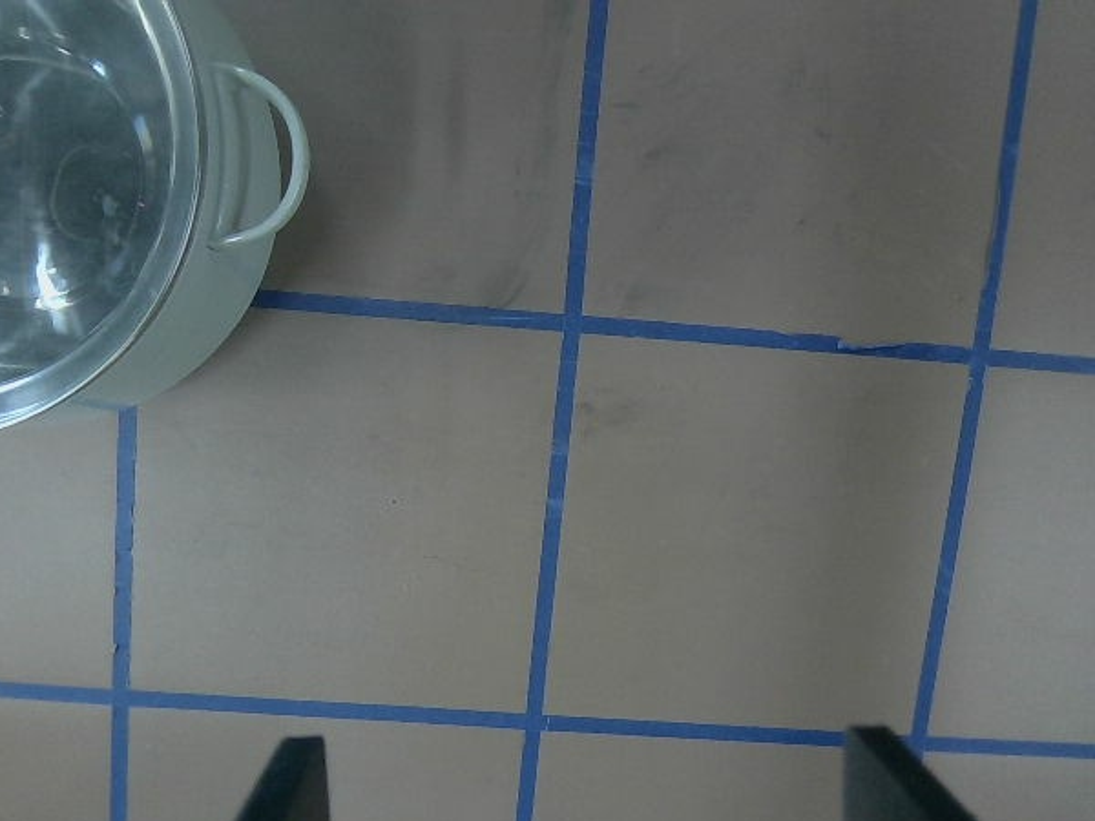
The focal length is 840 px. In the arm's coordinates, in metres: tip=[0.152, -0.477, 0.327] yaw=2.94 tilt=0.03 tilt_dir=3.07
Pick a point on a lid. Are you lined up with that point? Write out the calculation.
Lid: at (62, 108)
Spot straight below the gripper: (520, 488)
Error right in the picture ≈ -0.220 m
Error up in the picture ≈ 0.198 m
Picture right, in the arm's axes = (cos(yaw), sin(yaw)) = (cos(2.94), sin(2.94)) = (-0.980, 0.200)
Picture up, in the arm's axes = (-sin(yaw), cos(yaw)) = (-0.200, -0.980)
Move = error right × picture right + error up × picture up = -0.220 × (-0.980, 0.200) + 0.198 × (-0.200, -0.980) = (0.176, -0.238) m
Target = tip + move = (0.152, -0.477) + (0.176, -0.238) = (0.328, -0.715) m
Length of the move = √(0.176² + (-0.238)²) = 0.296 m
Lined up (within 0.02 m)? 0.296 ≥ 0.02, so no
